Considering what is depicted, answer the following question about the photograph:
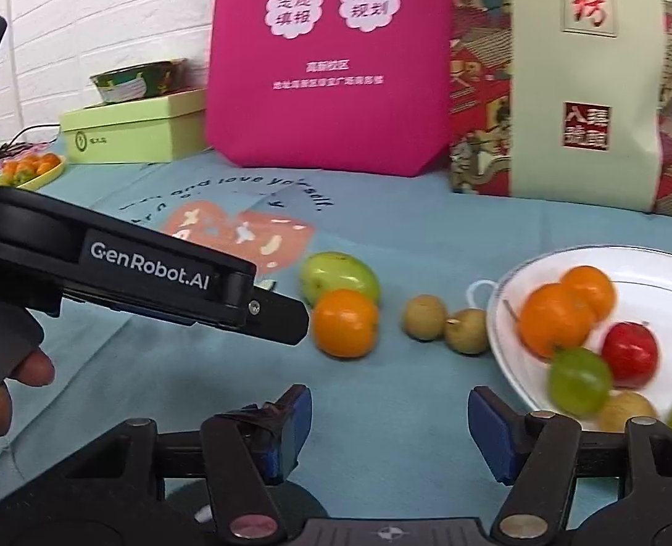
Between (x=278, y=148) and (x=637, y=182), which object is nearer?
(x=637, y=182)

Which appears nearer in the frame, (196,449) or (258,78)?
(196,449)

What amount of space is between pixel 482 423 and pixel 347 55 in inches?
16.69

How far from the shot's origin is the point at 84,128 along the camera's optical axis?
629mm

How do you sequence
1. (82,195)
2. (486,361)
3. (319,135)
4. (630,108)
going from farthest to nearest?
(82,195)
(319,135)
(630,108)
(486,361)

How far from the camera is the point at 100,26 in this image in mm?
714

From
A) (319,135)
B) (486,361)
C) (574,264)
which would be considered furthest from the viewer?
(319,135)

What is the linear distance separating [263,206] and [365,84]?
0.553 feet

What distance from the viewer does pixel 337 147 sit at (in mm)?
471

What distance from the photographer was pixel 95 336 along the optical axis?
260 mm

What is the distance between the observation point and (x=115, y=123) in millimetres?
592

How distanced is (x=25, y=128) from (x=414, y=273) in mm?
1134

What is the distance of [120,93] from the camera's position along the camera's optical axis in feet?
1.934

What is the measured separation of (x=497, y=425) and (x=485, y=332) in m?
0.136

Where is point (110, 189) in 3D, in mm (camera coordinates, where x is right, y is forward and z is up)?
(-281, 516, 103)

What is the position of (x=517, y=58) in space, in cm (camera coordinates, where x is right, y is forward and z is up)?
(14.7, 33.4, 18.2)

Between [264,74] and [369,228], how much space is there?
241 millimetres

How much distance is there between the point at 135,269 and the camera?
0.114 m

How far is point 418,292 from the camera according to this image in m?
0.284

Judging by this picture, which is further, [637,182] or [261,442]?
[637,182]

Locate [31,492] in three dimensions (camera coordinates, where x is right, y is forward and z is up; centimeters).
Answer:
(-5.1, 5.7, -3.5)

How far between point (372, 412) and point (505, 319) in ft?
0.269

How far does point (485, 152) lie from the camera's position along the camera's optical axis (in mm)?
392
